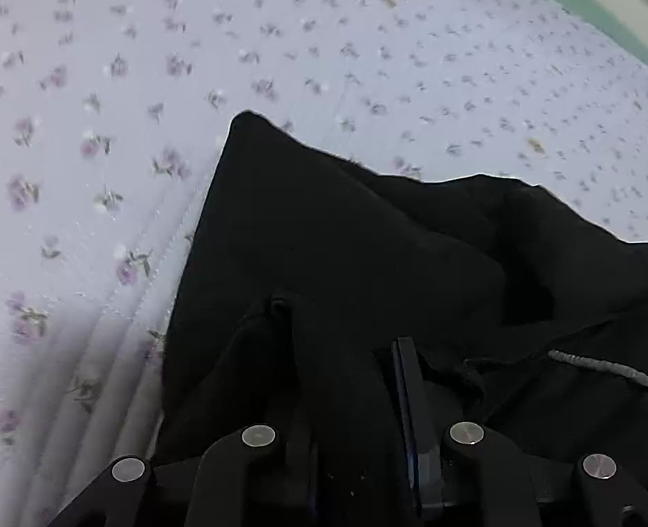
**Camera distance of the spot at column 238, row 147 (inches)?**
6.8 in

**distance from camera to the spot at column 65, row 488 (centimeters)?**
10.4 cm

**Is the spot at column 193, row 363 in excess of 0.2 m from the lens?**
No

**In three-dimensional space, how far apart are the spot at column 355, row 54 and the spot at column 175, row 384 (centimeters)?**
22.6 cm

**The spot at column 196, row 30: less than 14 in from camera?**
Yes

